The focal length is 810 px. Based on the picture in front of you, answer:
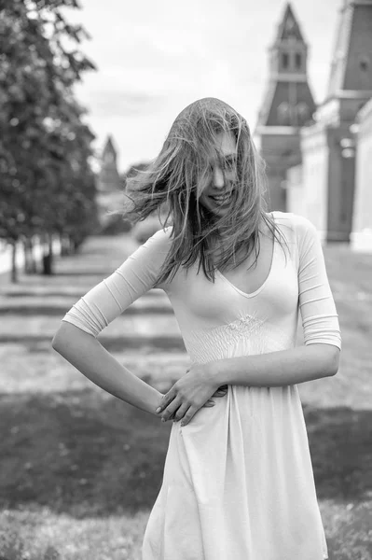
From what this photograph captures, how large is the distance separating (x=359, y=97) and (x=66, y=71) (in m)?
47.3

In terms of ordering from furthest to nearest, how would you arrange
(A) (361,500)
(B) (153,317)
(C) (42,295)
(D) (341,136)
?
1. (D) (341,136)
2. (C) (42,295)
3. (B) (153,317)
4. (A) (361,500)

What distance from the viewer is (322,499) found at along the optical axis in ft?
18.3

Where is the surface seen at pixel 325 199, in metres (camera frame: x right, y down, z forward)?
(8.90, -5.13, 51.72)

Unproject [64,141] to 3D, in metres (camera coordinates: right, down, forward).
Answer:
(-2.07, -2.36, 13.84)

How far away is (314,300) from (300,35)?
7490 centimetres

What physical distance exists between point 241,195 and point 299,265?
0.29 meters

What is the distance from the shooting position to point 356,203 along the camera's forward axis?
43.5 m

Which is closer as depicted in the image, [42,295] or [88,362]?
[88,362]

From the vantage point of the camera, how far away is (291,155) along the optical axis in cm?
6812

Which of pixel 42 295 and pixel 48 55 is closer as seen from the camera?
pixel 48 55

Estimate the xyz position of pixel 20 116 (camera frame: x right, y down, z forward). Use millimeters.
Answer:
(-2349, -2316, 11500)

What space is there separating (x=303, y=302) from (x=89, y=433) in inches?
222

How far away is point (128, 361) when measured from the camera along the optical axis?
1184 centimetres

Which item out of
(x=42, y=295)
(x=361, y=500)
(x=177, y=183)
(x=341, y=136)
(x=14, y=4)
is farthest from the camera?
(x=341, y=136)

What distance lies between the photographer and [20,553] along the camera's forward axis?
4.59 meters

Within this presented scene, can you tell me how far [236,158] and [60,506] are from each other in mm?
3928

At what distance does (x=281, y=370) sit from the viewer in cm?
237

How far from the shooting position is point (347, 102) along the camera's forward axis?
176ft

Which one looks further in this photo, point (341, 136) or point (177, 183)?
point (341, 136)

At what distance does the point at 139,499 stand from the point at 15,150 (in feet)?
30.1

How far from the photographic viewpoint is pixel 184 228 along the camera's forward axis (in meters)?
2.40

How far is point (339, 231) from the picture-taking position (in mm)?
51875
